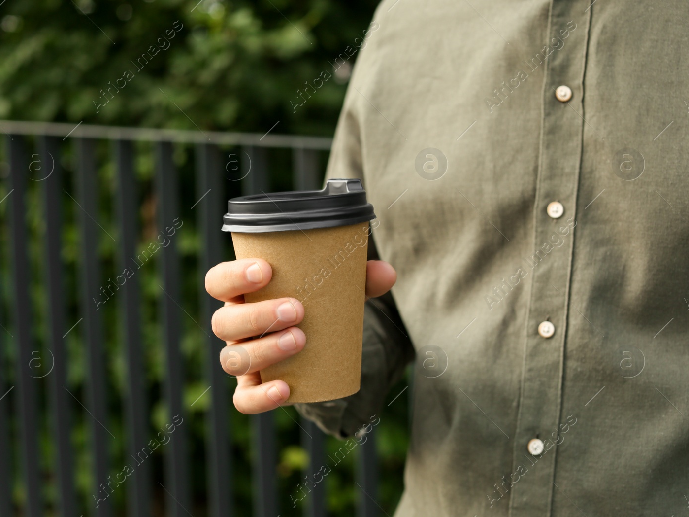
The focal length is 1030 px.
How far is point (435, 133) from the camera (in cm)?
72.2
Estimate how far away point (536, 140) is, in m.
0.671
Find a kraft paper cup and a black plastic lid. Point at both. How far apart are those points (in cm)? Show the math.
Kraft paper cup: pixel (311, 278), depth ≈ 62.4 cm
Black plastic lid: pixel (300, 209), depth ≈ 61.1 cm
Offset in the image plane ≈ 4.2 cm
Depth offset = 62.4 - 61.1 = 1.3 cm
Straight-line distance = sqrt(offset in the image plane^2 + depth offset^2) = sqrt(4.2^2 + 1.3^2) = 4.4 cm
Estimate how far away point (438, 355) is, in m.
0.706
